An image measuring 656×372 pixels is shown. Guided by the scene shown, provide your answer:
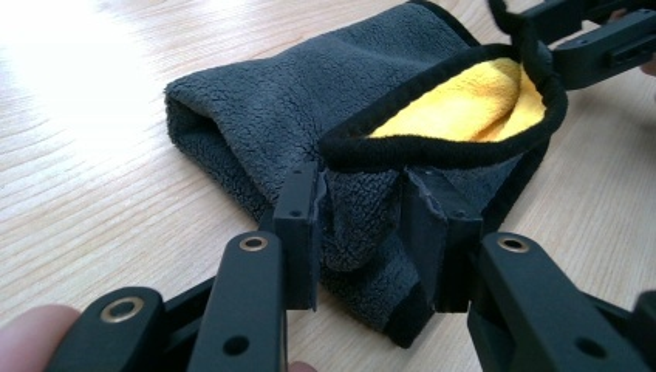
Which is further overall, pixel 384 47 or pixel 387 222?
pixel 384 47

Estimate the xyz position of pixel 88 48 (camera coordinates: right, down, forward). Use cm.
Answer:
(-13.7, -7.8, 19.1)

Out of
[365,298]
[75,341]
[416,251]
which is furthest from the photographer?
[365,298]

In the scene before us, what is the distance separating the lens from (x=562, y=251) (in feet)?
0.513

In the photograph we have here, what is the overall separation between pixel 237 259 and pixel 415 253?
4.6 cm

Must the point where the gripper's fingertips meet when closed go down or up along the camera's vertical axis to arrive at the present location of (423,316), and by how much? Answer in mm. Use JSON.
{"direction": "down", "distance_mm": 37}

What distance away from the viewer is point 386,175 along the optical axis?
10.3 centimetres

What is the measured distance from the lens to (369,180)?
10.2 centimetres

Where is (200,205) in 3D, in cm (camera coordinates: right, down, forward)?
(-5.2, 0.8, 13.9)

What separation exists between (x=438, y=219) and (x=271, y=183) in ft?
0.197

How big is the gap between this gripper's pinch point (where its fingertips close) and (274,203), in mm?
29

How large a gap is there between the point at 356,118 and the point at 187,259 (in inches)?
3.19

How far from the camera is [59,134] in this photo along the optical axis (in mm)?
148

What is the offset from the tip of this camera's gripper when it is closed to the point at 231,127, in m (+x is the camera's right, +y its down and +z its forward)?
(-0.044, -0.027, 0.006)

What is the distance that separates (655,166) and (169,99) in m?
0.288

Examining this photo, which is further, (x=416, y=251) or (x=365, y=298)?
(x=365, y=298)

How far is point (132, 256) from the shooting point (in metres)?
0.119

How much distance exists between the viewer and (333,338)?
0.114 metres

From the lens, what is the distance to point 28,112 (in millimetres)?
153

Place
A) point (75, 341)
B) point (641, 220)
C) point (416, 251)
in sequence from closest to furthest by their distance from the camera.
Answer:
point (75, 341)
point (416, 251)
point (641, 220)

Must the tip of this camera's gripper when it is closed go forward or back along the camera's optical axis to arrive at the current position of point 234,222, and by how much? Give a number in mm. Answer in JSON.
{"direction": "forward", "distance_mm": 23}

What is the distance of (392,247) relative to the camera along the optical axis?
12.1 cm

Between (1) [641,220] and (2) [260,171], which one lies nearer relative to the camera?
(2) [260,171]

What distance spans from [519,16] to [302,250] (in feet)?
0.655

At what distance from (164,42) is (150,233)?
0.459 ft

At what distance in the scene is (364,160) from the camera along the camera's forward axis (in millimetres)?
100

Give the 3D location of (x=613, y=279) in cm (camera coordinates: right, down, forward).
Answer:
(13.0, 4.3, 15.1)
